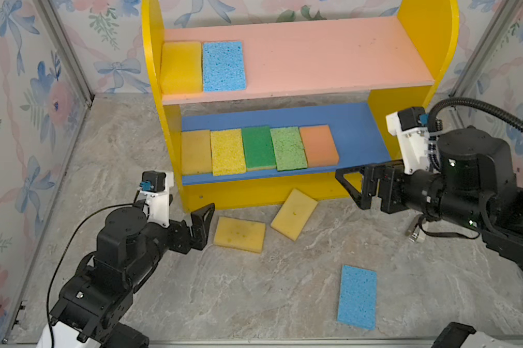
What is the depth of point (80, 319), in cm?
50.7
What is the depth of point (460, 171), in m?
0.44
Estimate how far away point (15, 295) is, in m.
0.90
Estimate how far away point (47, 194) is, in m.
1.05
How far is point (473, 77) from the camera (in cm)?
116.0
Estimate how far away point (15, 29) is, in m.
0.91
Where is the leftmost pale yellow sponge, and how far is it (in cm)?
(249, 235), 91.7 cm
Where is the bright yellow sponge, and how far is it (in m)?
(226, 144), 0.912 m
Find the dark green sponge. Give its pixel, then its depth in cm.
(259, 156), 89.2 cm
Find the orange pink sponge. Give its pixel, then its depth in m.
(318, 143), 0.906 m
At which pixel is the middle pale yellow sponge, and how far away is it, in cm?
(195, 145), 90.7 cm
